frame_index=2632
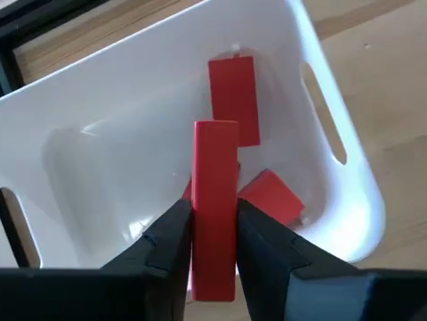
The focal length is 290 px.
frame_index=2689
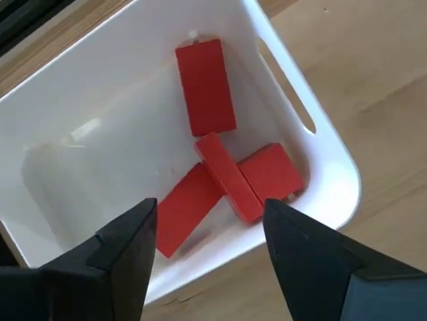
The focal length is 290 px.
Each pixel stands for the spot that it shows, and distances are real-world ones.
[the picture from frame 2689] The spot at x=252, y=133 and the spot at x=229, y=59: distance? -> 0.055 metres
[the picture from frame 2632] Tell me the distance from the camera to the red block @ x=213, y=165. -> 0.095 metres
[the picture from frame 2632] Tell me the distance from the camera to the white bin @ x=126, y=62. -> 0.162 metres
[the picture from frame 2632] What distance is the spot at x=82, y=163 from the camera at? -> 0.222 metres
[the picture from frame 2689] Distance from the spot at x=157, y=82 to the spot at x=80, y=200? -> 0.111 metres
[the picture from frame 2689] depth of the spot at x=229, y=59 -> 0.208 metres
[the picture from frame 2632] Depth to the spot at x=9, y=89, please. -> 0.208 metres
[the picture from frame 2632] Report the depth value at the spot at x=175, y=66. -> 0.198 metres
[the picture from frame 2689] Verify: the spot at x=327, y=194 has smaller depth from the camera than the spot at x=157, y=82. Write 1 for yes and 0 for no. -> 1
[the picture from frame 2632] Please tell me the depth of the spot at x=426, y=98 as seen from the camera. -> 0.212 metres
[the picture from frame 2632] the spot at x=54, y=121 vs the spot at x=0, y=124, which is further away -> the spot at x=54, y=121
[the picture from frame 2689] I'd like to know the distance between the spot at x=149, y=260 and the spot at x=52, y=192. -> 0.167 metres
